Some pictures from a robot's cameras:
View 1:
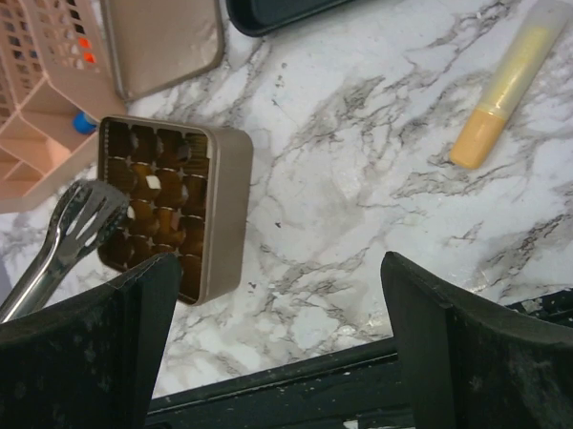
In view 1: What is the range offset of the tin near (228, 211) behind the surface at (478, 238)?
around 9.2 cm
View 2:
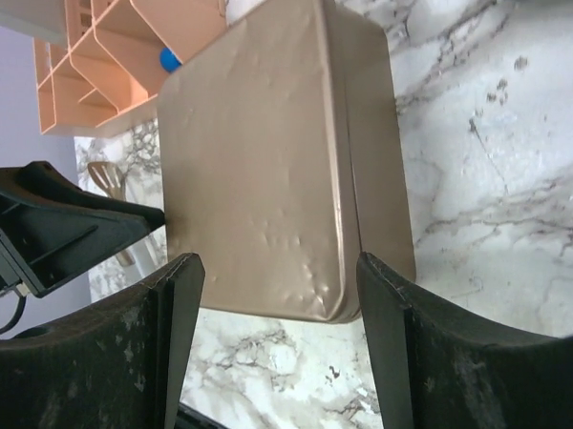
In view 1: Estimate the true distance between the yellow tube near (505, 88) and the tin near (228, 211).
around 25.9 cm
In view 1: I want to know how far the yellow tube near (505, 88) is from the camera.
around 25.3 cm
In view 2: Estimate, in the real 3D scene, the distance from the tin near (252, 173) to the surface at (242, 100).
around 4.7 cm
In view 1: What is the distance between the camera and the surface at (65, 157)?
around 54.9 cm
